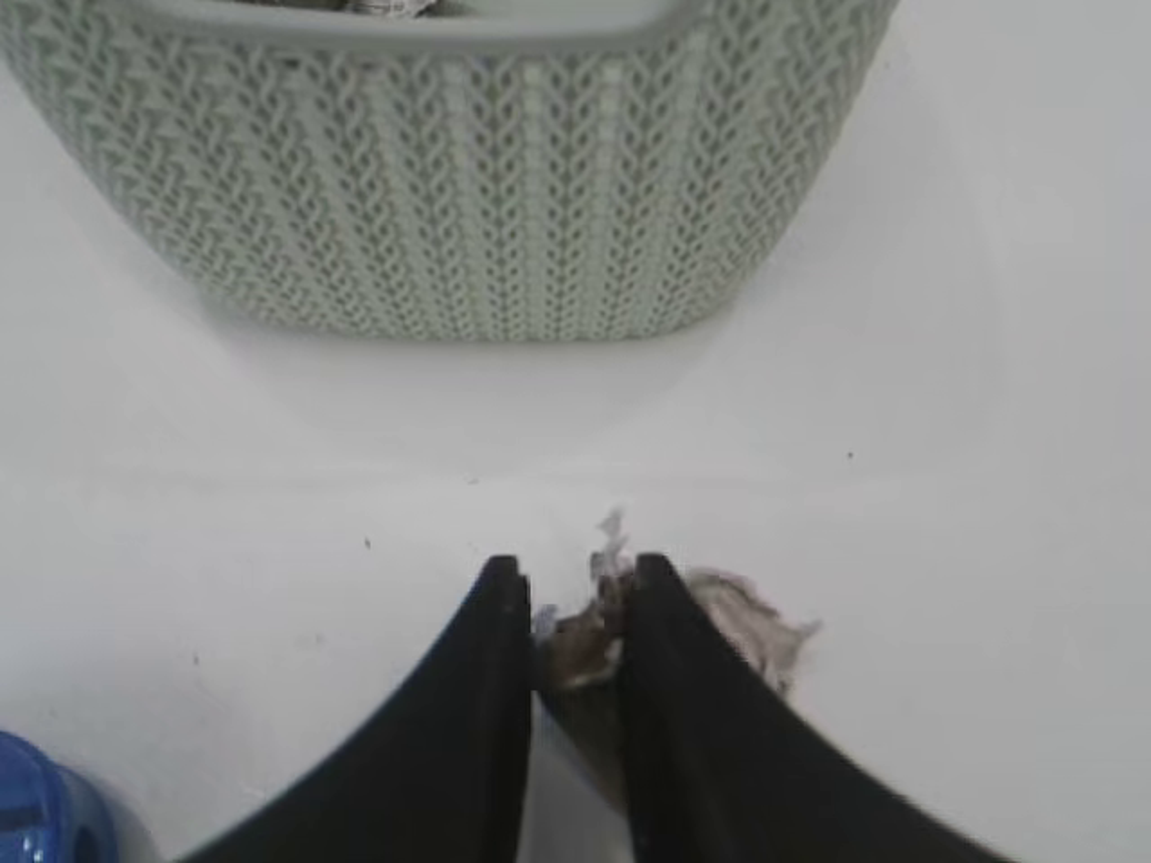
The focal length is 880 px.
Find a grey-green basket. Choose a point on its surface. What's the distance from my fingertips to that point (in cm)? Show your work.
Where the fingertips would meet: at (570, 582), depth ≈ 12.1 cm
Grey-green basket: at (452, 200), depth ≈ 13.9 cm
Ahead = object depth - fingertip depth = 13.9 - 12.1 = 1.8 cm
Right of the fingertips ≈ -1.9 cm
Down from the fingertips ≈ -5.6 cm
Straight-line distance = sqrt(ahead^2 + right^2 + down^2) = sqrt(1.8^2 + (-1.9)^2 + (-5.6)^2) = 6.2 cm
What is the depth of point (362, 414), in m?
0.171
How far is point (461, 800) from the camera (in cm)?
6.6
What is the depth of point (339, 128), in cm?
12.7
